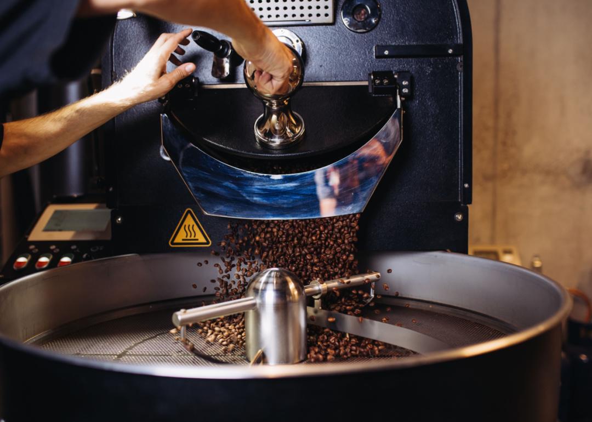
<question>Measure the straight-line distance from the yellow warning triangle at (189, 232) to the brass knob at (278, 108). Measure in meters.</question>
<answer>0.367 meters.</answer>
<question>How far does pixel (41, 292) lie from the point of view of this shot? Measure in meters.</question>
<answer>1.736 meters.</answer>
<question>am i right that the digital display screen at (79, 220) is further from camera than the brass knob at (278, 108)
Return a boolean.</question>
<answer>True</answer>
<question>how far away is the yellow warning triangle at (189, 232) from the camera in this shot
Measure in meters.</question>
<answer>1.898 meters.</answer>
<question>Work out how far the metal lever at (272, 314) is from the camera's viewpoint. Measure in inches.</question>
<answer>62.5 inches.</answer>
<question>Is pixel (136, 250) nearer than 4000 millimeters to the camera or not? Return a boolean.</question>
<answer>True</answer>
